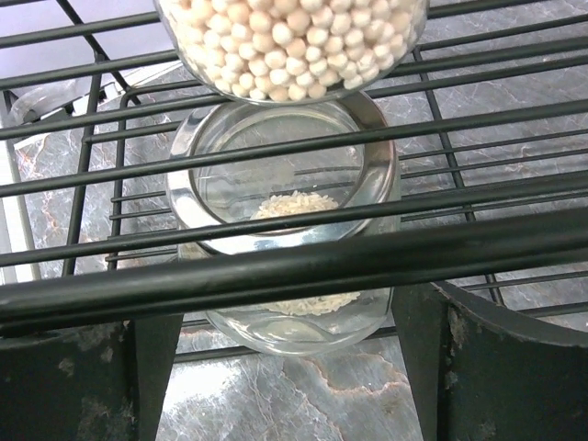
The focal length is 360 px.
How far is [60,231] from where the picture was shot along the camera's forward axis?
24.3 cm

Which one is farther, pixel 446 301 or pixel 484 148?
pixel 484 148

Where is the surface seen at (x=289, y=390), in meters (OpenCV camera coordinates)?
(-0.001, 0.090, 0.191)

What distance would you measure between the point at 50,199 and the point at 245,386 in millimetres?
190

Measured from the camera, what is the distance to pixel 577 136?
8.92 inches

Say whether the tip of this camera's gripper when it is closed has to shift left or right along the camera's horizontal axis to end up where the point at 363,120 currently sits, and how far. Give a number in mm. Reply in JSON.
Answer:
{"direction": "right", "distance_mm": 25}

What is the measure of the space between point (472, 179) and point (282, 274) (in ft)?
0.642

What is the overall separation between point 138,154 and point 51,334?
8.36 inches

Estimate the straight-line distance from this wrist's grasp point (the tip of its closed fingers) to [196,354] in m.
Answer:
0.093

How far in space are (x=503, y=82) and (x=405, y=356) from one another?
8.52 inches

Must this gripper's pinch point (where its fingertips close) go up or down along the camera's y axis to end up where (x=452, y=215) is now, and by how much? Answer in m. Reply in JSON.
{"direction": "up", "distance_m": 0.022}

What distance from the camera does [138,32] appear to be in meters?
0.312

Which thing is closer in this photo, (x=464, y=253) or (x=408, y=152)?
(x=464, y=253)

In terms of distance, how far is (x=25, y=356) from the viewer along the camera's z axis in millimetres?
58

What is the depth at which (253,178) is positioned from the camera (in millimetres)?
123

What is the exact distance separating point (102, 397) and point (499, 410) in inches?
3.36

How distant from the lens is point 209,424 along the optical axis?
18.9cm

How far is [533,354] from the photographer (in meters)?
0.061

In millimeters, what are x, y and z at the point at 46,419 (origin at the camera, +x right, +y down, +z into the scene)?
(-45, 36, 65)

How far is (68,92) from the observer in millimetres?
322

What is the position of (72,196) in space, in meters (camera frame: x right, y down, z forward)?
(-0.156, -0.018, 0.252)

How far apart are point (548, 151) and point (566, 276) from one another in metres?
0.082

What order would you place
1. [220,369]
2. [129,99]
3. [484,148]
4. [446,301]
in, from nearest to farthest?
[446,301]
[220,369]
[484,148]
[129,99]

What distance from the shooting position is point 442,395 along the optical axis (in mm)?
98

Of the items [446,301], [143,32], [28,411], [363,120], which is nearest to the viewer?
[28,411]

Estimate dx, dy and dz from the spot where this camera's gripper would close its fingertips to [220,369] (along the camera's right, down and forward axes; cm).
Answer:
(-3.7, 6.4, 4.9)

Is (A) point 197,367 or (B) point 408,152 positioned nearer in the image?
(A) point 197,367
